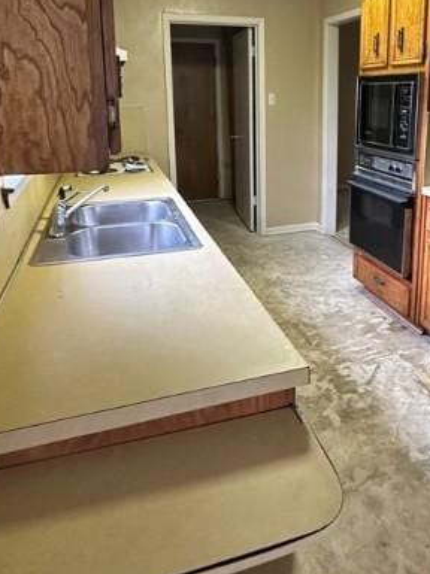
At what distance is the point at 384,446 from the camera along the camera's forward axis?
2.03 metres

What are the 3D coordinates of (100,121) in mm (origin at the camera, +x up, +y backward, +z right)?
(272, -716, -183)

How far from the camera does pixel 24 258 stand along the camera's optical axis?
171cm

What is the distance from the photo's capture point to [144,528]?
2.89 ft

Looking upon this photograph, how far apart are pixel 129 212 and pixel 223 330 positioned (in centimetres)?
130

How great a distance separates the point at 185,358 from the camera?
1085 millimetres

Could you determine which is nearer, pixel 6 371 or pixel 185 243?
pixel 6 371

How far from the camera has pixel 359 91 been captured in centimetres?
278

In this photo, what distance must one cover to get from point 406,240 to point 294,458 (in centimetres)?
196

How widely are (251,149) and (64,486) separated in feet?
12.8

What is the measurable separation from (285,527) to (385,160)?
233 cm

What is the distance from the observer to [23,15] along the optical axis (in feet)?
2.09

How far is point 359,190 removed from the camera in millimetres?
2923

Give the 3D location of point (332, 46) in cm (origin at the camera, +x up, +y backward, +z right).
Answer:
(229, -383, 111)

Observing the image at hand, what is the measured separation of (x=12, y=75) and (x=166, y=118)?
3.57 m

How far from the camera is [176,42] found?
16.3 feet

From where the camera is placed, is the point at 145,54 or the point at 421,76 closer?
the point at 421,76

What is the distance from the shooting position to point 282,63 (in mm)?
3946

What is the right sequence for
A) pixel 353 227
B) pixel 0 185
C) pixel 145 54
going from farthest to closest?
pixel 145 54, pixel 353 227, pixel 0 185

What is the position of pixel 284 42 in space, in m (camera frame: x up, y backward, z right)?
(2.33, -3.87, 0.65)

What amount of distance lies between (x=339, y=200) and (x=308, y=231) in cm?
103

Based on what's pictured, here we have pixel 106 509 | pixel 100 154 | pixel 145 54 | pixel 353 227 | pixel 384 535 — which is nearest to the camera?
pixel 100 154

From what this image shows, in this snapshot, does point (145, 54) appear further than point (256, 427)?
Yes
